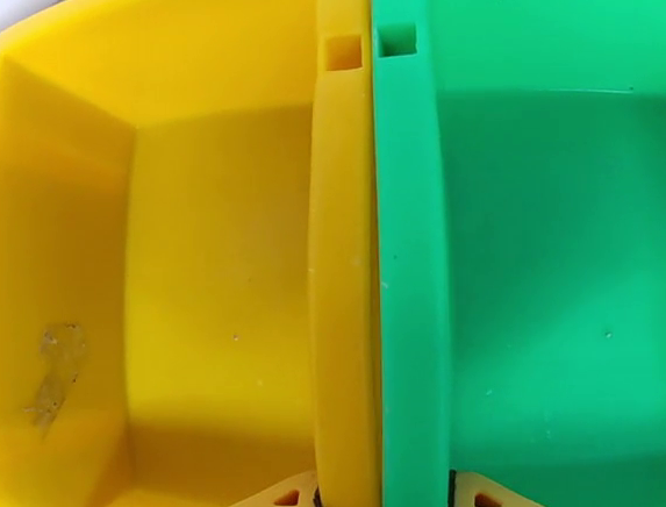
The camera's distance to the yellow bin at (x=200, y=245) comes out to 16.9 cm.
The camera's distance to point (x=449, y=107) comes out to 14.5 cm.
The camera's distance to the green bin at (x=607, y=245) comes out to 13.4 cm.
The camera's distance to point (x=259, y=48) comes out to 12.7 cm.
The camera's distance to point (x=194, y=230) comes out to 17.0 cm.
